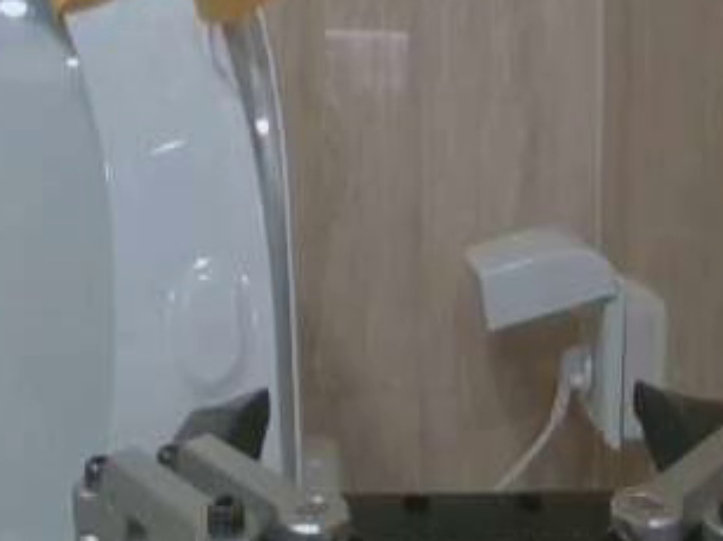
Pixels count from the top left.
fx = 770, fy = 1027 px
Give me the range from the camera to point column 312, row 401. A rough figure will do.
roughly 73 cm
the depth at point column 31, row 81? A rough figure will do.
roughly 45 cm
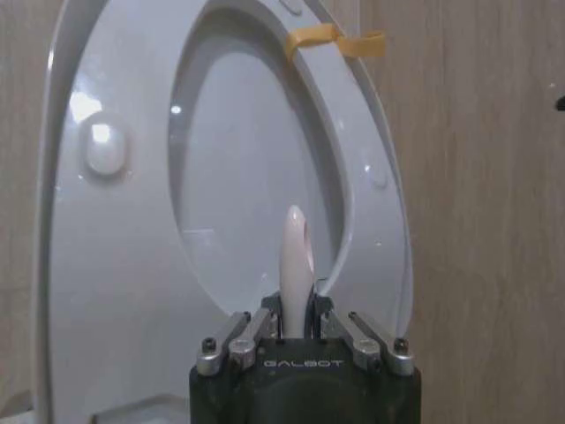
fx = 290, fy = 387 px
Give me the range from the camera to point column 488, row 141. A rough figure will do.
roughly 57 cm
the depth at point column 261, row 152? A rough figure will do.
roughly 37 cm
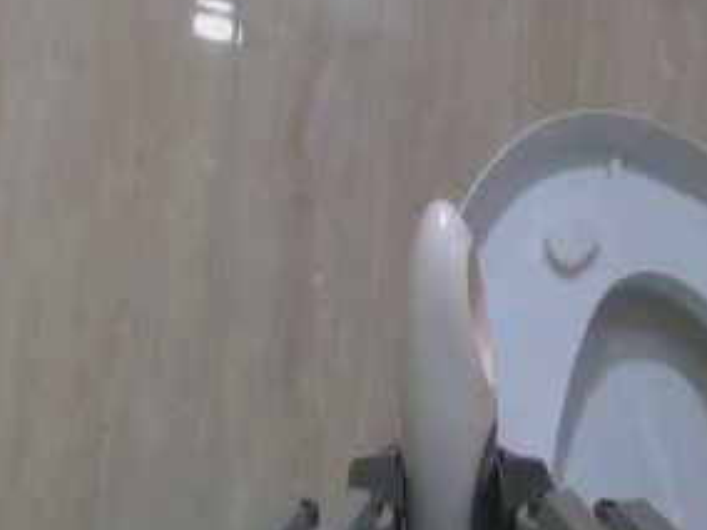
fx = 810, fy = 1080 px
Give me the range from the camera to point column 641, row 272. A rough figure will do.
roughly 55 cm
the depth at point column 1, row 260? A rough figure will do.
roughly 70 cm
